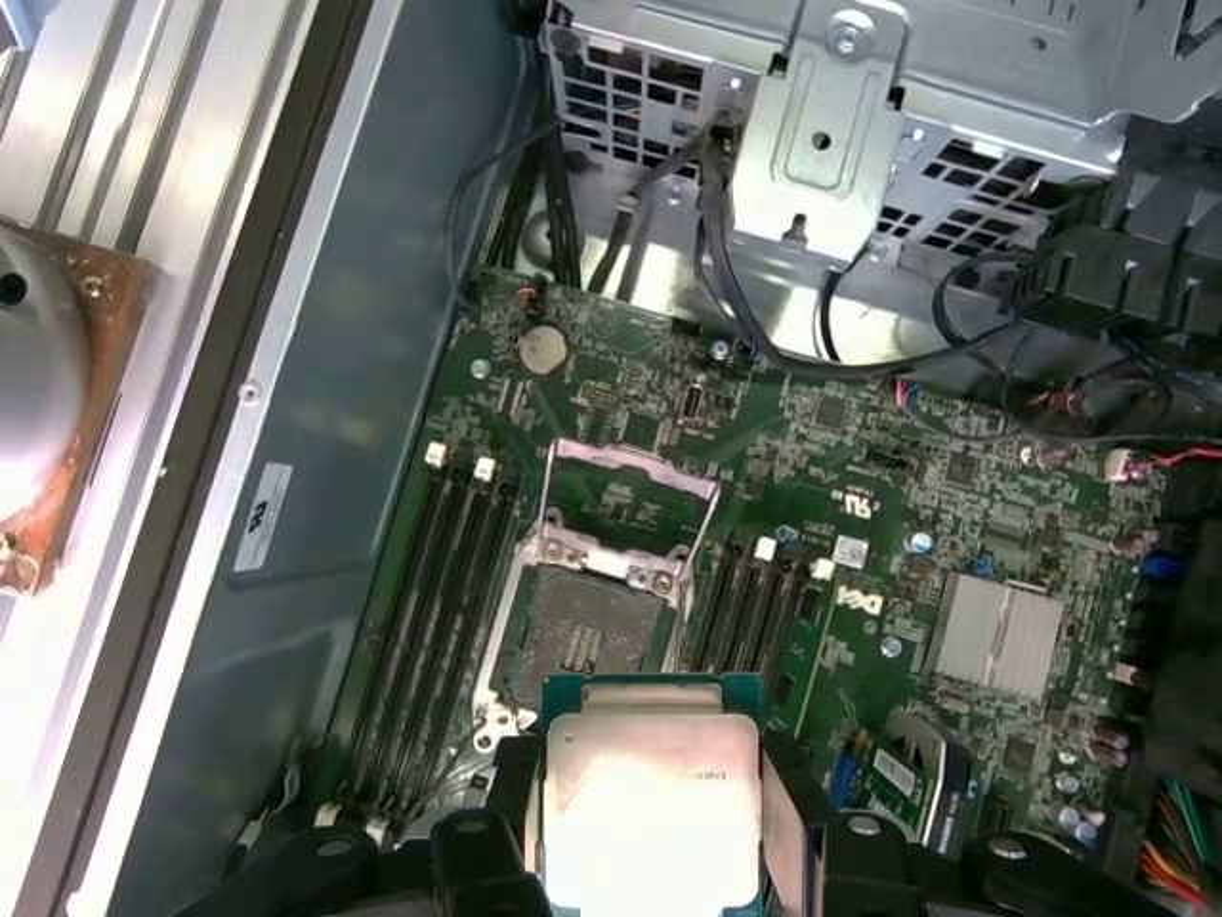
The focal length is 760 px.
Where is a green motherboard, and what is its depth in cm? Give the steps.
Location: (854, 543)
Edges: (391, 527), (1095, 719)
Apparent size = √((1095 - 391)² + (719 - 527)²) = 730 px
True size ≈ 29.7 cm
Depth = focal length · true size / apparent size = 760 · 29.7 / 730 = 30.9 cm
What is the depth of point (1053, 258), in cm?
24.5
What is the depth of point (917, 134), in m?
0.251
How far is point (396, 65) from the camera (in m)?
0.185
